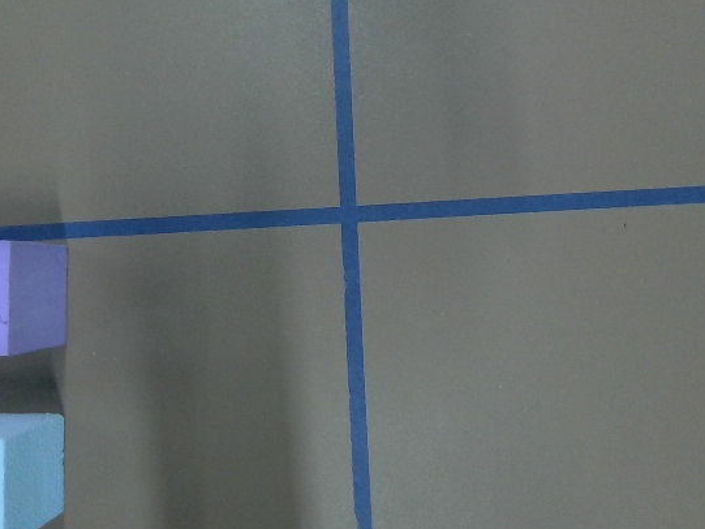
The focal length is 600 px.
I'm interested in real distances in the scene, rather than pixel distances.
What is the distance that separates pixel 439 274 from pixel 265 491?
6.65 inches

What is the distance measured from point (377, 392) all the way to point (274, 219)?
0.122m

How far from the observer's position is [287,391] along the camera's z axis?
1.192 ft

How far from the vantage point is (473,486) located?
35.9 cm

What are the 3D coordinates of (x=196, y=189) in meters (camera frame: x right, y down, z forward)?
(-0.096, -0.046, 0.368)

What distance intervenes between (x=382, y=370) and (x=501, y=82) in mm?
188

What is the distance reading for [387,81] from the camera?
0.368 m

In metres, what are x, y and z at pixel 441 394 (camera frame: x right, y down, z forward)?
(0.053, 0.078, 0.361)

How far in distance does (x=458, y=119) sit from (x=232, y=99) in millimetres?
138

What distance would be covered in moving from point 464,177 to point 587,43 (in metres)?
0.110

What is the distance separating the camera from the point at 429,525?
35.9cm

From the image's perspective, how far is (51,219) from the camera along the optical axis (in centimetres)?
36.9

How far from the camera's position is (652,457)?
1.174 feet

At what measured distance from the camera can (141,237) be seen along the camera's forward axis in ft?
1.206

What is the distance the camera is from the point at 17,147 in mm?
371

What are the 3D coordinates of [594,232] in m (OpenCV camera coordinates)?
(0.145, -0.019, 0.363)

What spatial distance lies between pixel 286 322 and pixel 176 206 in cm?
9.8

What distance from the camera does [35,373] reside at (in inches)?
14.42
